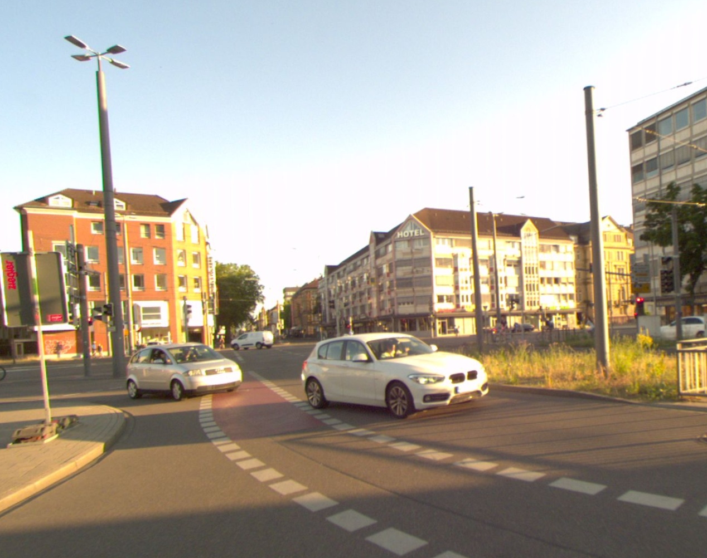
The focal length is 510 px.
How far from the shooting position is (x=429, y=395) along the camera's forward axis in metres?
7.85

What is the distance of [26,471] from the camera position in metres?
7.78

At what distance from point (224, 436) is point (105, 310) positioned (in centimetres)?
1829

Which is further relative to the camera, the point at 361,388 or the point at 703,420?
the point at 361,388

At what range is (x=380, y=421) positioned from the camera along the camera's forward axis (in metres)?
9.00

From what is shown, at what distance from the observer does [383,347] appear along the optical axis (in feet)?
32.1

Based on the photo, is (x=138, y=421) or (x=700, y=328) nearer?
(x=138, y=421)

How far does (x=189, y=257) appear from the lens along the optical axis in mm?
73516

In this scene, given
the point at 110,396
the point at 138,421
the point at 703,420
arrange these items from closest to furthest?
the point at 703,420 < the point at 138,421 < the point at 110,396

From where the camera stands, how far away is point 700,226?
105 feet

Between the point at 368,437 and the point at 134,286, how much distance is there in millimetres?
67279

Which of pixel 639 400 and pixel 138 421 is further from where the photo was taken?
pixel 138 421

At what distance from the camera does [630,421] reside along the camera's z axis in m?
6.23

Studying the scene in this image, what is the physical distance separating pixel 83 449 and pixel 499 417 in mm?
6580

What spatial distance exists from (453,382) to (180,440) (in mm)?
4584

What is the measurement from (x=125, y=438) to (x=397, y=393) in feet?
17.6

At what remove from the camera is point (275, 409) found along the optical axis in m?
11.8

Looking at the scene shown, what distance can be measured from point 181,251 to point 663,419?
73.8m

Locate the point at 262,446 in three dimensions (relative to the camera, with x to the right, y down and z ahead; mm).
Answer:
(-1285, 2595, 8090)

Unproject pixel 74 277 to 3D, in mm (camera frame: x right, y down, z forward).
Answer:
(-7000, 103, 15773)

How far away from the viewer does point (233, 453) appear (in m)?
7.91

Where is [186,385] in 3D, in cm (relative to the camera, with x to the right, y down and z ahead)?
(-403, 281, 1426)

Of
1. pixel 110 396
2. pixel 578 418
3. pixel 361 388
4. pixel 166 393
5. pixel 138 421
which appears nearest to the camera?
pixel 578 418
